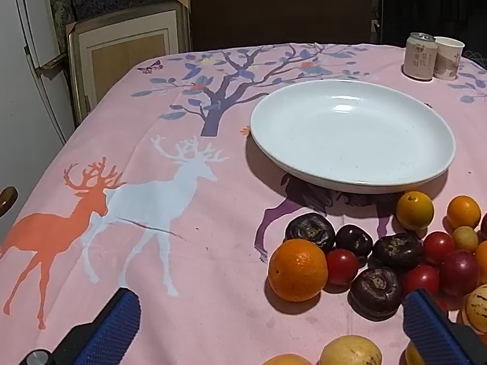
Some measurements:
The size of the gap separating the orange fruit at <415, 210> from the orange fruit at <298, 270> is 4.0in.
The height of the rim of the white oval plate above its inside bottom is 1.2in.
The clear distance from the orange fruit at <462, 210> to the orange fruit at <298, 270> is 5.8in.
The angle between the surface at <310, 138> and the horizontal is 1 deg.
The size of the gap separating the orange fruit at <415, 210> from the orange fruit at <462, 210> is 0.9in.
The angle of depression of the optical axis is 39 deg.
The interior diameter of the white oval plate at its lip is 9.8in.
